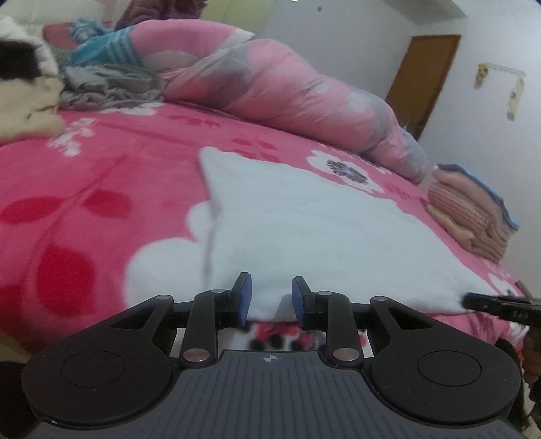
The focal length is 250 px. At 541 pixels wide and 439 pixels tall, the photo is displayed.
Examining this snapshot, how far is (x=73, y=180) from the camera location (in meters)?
0.176

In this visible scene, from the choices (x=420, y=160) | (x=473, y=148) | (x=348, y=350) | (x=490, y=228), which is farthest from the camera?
(x=473, y=148)

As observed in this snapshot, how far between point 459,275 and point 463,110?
1.945 metres

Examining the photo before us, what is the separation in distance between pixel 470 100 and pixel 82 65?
2.337 meters

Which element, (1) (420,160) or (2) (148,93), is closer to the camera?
(2) (148,93)

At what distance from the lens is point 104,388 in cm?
4.0

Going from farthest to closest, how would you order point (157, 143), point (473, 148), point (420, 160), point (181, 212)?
point (473, 148) > point (420, 160) > point (157, 143) > point (181, 212)

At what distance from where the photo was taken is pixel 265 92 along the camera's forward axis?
64.7cm

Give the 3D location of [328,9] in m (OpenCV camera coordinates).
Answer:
(0.604, -2.214, 1.937)

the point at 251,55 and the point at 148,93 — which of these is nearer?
the point at 148,93

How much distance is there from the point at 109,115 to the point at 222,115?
349mm

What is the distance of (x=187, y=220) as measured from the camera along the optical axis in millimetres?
202

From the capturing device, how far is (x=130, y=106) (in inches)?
18.53

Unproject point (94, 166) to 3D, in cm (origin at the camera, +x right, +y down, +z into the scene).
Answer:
(-17.6, -5.4, 20.7)

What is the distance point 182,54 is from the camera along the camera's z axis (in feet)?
1.807

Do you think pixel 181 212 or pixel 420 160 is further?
pixel 420 160

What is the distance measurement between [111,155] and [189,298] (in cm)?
20.4

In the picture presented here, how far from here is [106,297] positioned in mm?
114

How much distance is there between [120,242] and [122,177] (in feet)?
0.316

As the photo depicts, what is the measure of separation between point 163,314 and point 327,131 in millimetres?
807

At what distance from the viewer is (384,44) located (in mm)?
2164

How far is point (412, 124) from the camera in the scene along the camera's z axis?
78.08 inches

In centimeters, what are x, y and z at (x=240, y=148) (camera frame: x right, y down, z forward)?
(-5.6, -13.6, 47.0)
